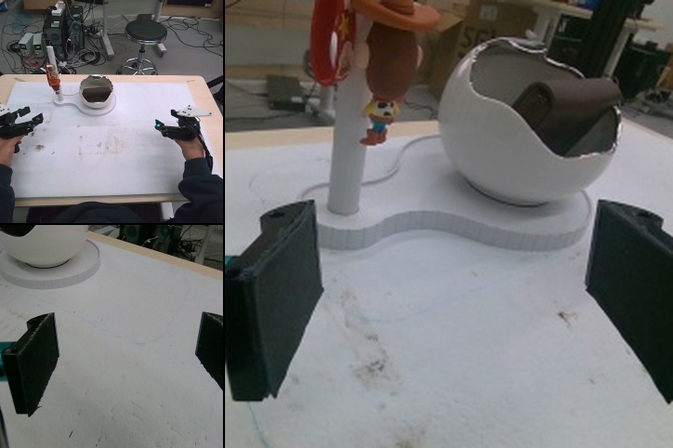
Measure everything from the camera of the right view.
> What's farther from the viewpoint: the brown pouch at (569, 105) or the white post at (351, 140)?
brown pouch
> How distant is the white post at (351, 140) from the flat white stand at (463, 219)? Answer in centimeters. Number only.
9.8
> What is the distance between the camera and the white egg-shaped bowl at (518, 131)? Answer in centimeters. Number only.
26.5
